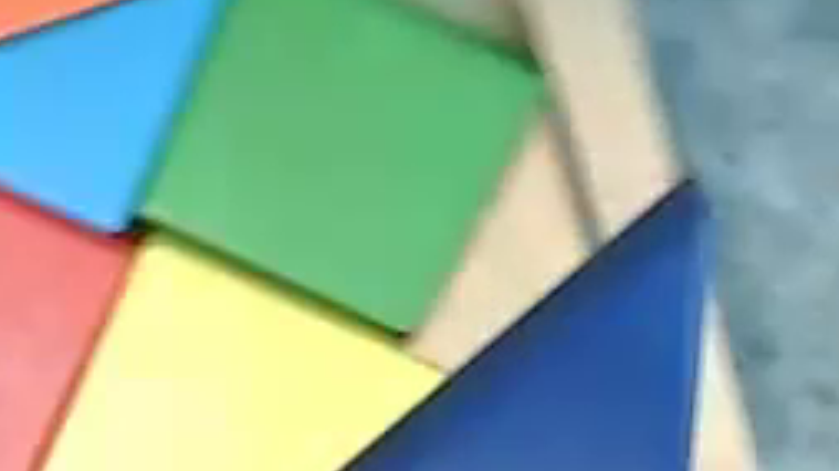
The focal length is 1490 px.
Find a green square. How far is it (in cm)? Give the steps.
Location: (343, 137)
Endpoints: (199, 70), (482, 201)
Apparent size = √((482 - 199)² + (201 - 70)²) = 312 px
True size ≈ 3.5 cm
Distance = focal length × true size / apparent size = 1490 × 3.5 / 312 = 16.7 cm
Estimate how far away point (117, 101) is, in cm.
16.7
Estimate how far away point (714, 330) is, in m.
0.19
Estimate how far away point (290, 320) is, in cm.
17.9
